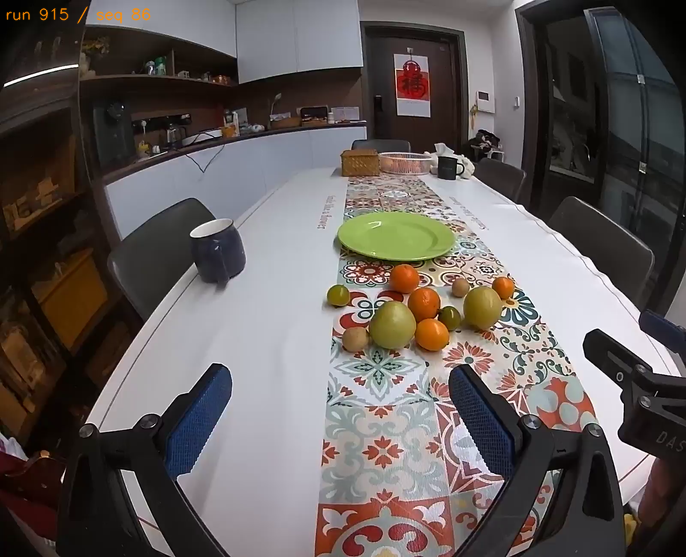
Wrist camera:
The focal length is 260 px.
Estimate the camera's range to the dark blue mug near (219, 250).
The dark blue mug near (219, 250) sits about 35.2 centimeters away.
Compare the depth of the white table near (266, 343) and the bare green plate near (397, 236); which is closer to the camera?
Should be the white table.
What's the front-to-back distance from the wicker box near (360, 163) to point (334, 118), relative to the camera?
Something like 93.4 centimeters.
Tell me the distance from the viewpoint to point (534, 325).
Maybe 27.4 centimeters.
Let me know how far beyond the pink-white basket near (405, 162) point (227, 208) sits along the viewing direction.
Roughly 45.8 centimeters farther from the camera.
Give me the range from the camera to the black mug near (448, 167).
It's roughly 93.2 centimeters from the lens.
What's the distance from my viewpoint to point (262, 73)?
I'd say 148.2 centimeters.
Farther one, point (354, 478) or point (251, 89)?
I think point (251, 89).
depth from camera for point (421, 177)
Close to 98.3 centimeters.
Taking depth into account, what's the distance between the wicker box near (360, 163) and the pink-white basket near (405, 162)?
About 19.5 centimeters, straight-line.
